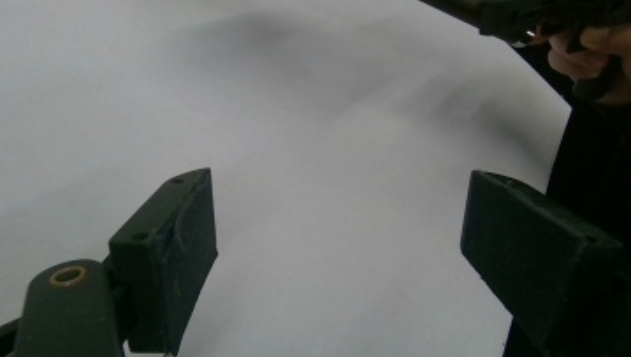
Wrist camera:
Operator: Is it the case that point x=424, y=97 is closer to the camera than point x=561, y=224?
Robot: no
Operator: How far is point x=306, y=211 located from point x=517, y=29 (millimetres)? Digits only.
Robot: 191
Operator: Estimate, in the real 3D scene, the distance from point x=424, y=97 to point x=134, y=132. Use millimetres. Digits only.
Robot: 240
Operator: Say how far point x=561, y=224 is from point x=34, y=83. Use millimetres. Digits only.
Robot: 200
